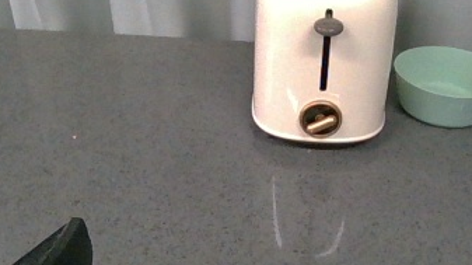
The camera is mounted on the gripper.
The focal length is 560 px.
the cream toaster at pixel (325, 24) lateral offset from jaws ... right by 47 millimeters
fingertip plane to the cream toaster at pixel (325, 24) ... 365 millimeters
